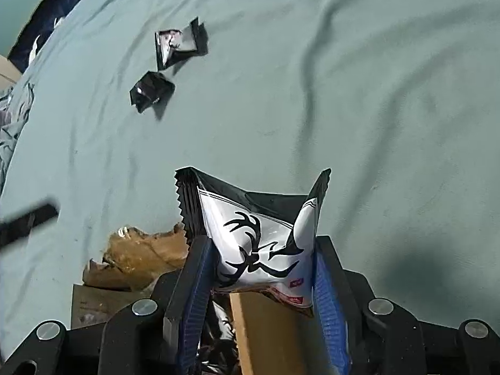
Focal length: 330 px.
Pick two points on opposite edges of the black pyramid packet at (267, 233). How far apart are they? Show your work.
Physical size ≈ 4.7 cm
Edge pixels: (183, 222), (314, 240)
Size in pixels = √((314 − 183)² + (240 − 222)²) = 132 px
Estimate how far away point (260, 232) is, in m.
0.106
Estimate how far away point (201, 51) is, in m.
0.372
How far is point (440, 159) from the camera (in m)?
0.199
